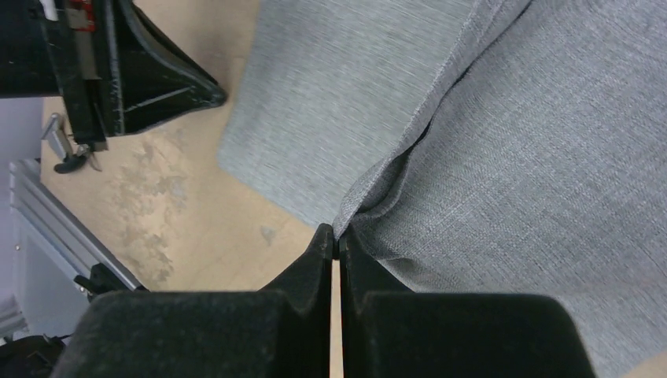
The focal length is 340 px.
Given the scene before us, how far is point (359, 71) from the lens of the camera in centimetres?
21.7

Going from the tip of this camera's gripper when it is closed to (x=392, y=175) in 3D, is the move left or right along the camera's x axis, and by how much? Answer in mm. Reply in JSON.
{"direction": "right", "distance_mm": 30}

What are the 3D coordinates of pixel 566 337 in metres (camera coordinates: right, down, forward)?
(0.021, 0.013, 0.031)

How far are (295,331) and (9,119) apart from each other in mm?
566

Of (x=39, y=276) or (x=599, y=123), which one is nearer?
(x=599, y=123)

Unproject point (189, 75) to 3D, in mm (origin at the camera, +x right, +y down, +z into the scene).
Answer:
(-99, -79, 224)

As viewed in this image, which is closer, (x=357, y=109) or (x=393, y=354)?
(x=393, y=354)

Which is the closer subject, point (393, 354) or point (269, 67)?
point (393, 354)

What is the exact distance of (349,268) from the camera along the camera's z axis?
9.4 cm

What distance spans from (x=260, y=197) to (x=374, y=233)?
0.118 meters

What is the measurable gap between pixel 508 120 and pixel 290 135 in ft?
0.481

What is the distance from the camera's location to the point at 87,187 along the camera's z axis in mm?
403

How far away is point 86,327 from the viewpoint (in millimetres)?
32

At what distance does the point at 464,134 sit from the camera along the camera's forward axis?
0.595ft

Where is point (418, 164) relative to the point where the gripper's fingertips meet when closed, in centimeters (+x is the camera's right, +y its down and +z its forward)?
(4.6, -3.2, 4.2)

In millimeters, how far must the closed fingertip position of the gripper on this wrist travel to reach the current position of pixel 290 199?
125

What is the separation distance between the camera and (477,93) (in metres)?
0.178

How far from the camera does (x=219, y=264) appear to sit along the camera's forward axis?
0.327 metres

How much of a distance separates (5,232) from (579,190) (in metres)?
0.718

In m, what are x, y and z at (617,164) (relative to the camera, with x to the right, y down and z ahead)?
(0.128, -0.014, 0.156)

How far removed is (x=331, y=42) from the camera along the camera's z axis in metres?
0.221

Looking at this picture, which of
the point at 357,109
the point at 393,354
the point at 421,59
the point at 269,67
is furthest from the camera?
the point at 269,67

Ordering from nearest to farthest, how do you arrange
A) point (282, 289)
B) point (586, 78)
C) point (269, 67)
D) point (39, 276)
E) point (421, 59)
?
1. point (282, 289)
2. point (586, 78)
3. point (421, 59)
4. point (269, 67)
5. point (39, 276)

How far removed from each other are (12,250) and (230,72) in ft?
1.780

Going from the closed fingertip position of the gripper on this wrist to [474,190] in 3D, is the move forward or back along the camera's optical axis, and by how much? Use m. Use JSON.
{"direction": "forward", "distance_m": 0.032}

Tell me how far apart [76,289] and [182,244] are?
0.256 meters

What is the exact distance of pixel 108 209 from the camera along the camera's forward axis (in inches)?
15.49
